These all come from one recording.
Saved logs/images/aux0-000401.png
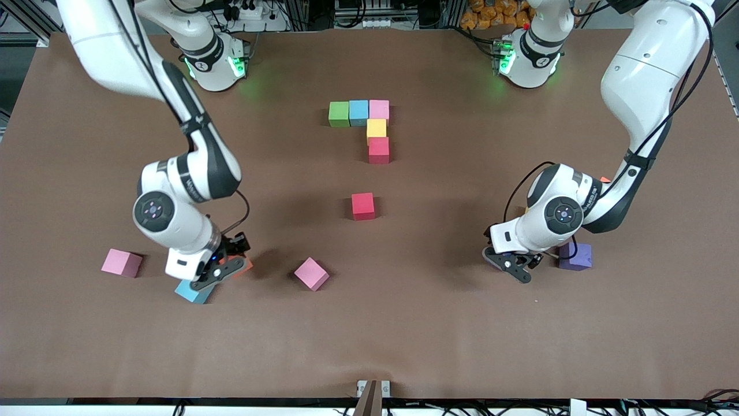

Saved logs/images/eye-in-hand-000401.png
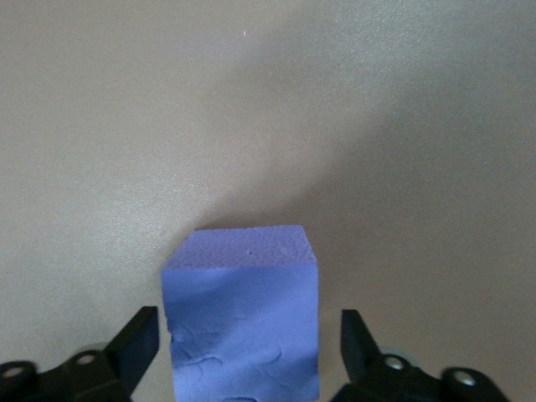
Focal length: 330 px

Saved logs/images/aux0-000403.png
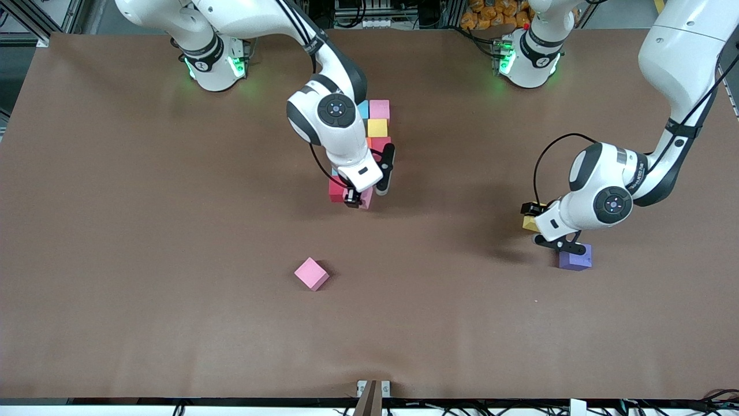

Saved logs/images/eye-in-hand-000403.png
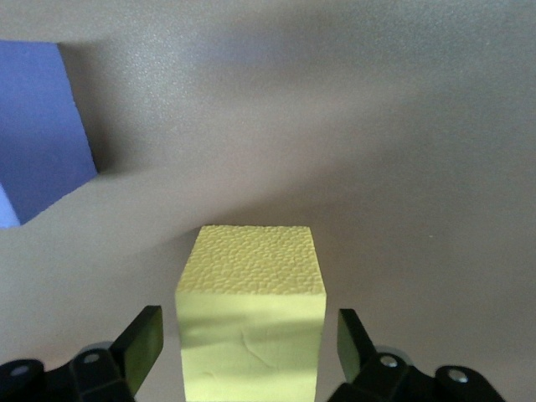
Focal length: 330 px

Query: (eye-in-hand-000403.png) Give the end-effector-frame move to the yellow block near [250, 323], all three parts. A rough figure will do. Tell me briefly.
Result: 0 cm right, 2 cm up and 3 cm back to reach the yellow block near [250, 323].
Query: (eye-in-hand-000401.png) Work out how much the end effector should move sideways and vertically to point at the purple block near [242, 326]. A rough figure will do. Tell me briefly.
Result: Slide 0 cm left and 2 cm up.
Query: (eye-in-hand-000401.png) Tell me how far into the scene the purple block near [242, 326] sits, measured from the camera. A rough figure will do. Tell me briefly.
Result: I'd say 12 cm.
